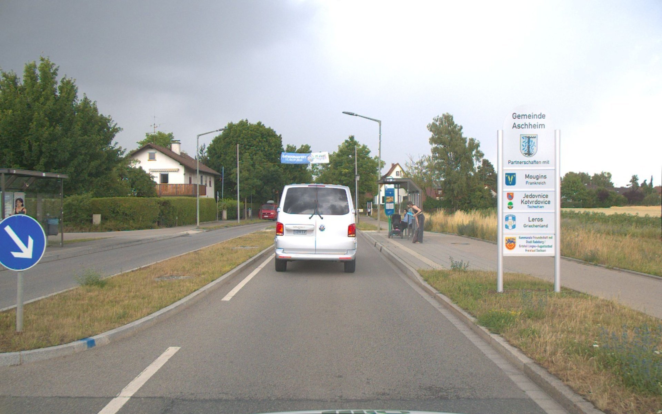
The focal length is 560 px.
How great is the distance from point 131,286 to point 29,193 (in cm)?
1542

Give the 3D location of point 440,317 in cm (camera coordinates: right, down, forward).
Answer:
(144, 150, 770)

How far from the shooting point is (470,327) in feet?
23.3

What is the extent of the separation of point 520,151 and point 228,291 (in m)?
5.46

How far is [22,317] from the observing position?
6686 mm

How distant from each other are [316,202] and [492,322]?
18.8 feet

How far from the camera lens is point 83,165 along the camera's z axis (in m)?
22.1

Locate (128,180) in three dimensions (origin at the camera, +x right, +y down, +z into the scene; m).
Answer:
(-18.27, -1.90, 49.00)

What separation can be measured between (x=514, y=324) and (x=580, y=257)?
10.6 meters

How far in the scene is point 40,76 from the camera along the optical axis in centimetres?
2281

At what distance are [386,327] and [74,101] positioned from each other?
1907 cm

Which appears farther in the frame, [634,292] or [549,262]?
[549,262]

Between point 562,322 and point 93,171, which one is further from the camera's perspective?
point 93,171

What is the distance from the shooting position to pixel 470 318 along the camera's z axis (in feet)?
24.1

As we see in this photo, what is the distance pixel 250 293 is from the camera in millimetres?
9703

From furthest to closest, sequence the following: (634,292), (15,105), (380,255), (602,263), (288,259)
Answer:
(15,105)
(380,255)
(602,263)
(288,259)
(634,292)

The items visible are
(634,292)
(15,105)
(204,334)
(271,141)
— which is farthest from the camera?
(271,141)

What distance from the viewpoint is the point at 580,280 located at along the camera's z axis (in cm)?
1109

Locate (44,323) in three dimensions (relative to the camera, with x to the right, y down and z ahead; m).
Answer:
(-3.05, 1.20, 5.83)

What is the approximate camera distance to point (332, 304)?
28.2ft

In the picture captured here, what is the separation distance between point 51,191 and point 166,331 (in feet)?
60.2

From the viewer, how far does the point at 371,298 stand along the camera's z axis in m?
9.20

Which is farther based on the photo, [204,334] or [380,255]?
[380,255]
